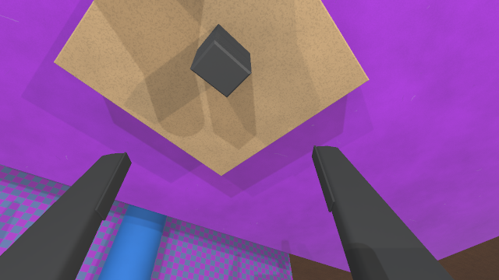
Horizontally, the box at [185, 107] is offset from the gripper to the left.
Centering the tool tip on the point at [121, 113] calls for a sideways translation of 10.3 cm to the left.
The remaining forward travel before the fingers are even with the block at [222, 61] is 5.6 cm.
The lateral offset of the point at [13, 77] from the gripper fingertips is 17.7 cm to the left.
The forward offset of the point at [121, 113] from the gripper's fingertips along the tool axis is 12.2 cm.
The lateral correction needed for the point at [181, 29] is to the left.
